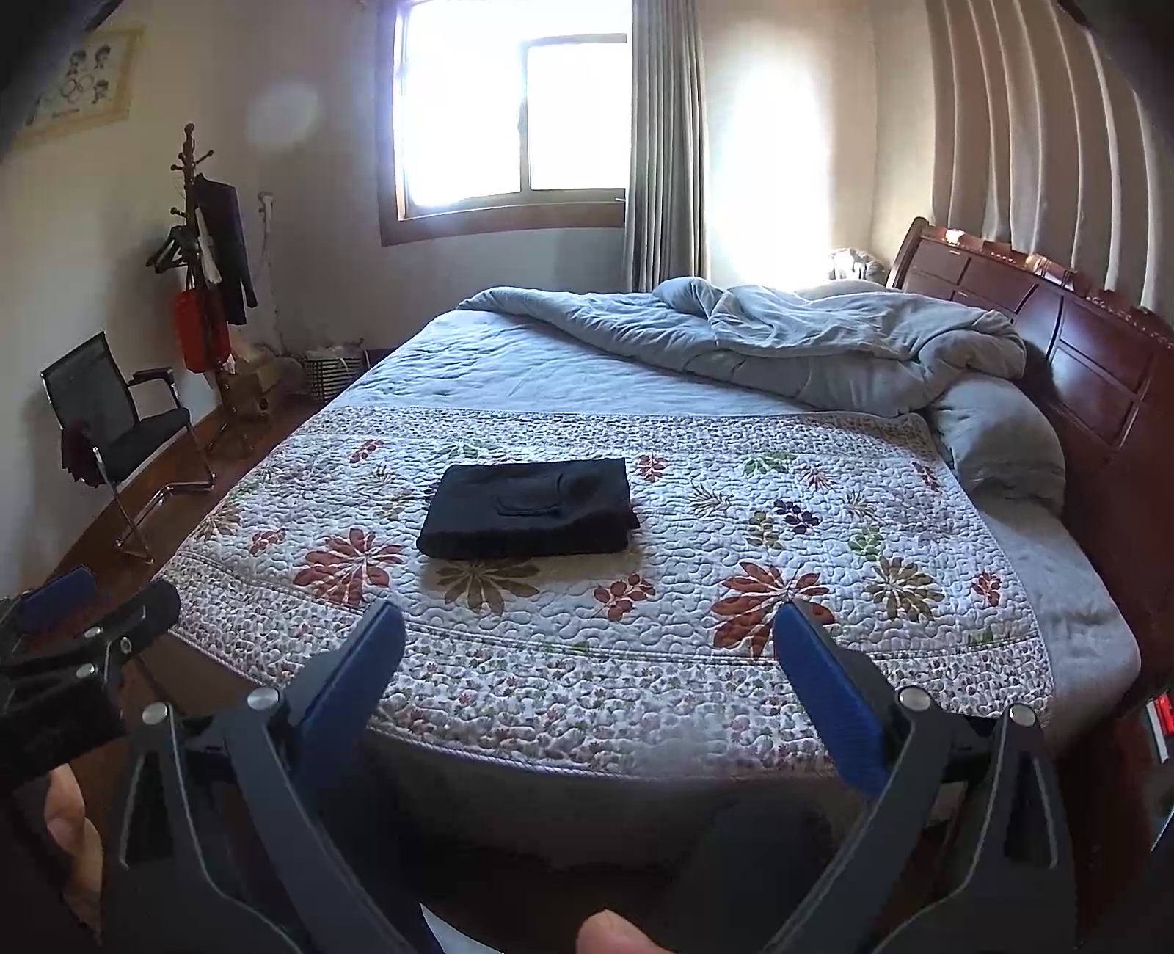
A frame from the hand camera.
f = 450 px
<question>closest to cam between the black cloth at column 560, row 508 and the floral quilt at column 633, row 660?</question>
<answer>floral quilt</answer>
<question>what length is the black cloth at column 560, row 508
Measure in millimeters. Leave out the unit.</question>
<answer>309</answer>
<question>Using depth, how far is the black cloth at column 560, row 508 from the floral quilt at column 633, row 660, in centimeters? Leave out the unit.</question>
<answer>25.5</answer>
